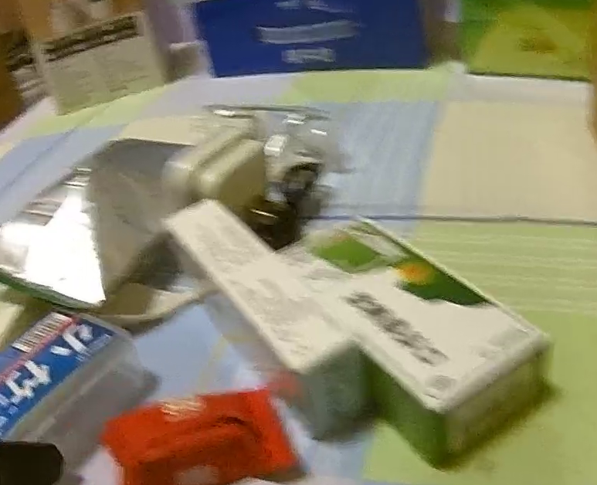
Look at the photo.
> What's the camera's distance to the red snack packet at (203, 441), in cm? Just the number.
18.2
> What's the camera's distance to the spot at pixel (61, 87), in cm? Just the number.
59.6
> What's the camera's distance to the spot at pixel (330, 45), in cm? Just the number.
54.0
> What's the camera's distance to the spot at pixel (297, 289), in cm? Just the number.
21.6
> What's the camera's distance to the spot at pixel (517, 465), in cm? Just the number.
17.9
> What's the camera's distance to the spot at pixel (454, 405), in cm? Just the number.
17.3
